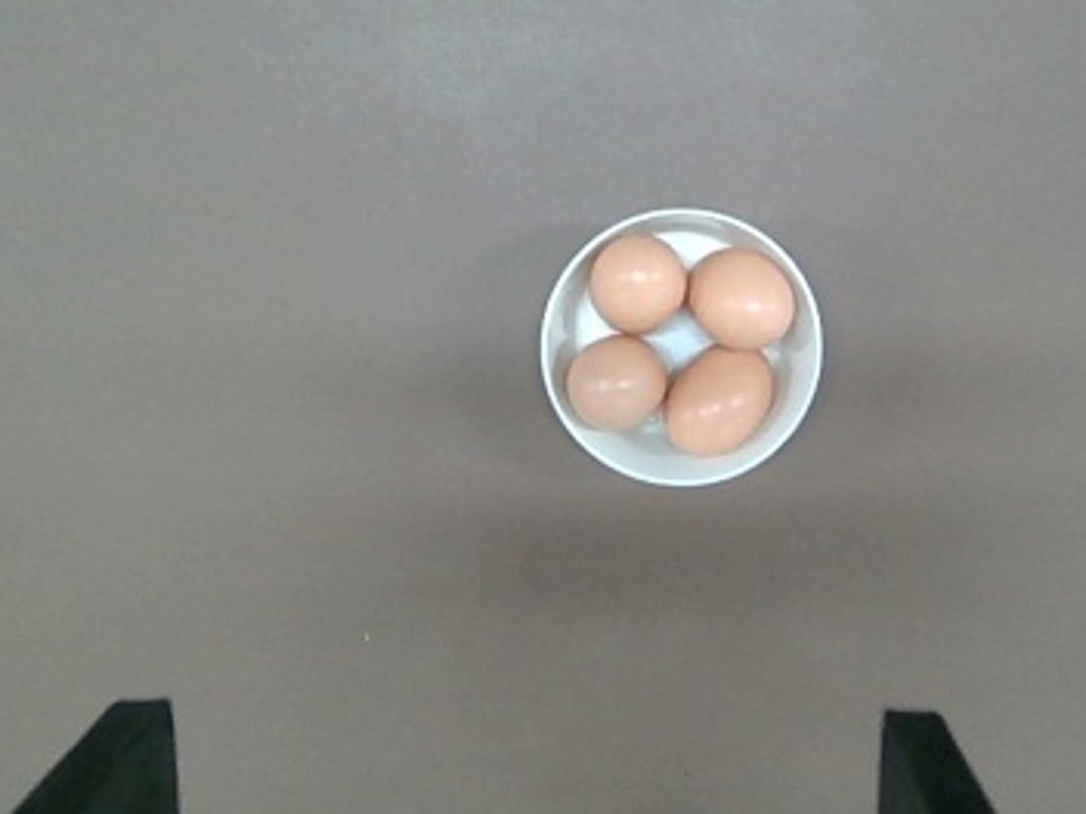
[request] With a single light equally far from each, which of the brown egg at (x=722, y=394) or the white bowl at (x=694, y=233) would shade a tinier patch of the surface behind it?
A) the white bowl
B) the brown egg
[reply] B) the brown egg
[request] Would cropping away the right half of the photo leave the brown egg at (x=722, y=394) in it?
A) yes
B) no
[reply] B) no
